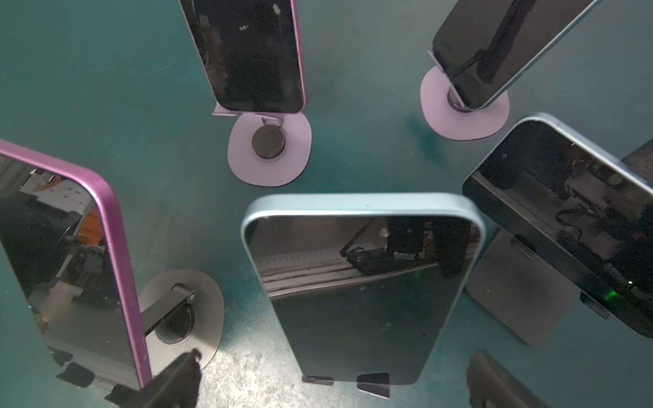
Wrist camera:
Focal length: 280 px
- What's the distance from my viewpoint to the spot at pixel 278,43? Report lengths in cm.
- 17.9 cm
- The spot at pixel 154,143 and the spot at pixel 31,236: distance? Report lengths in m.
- 0.180 m
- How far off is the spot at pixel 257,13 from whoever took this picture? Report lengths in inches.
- 6.7 in
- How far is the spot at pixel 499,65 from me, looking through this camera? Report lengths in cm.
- 18.9 cm
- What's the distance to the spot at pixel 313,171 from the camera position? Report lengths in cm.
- 26.8 cm
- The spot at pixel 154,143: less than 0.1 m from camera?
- no
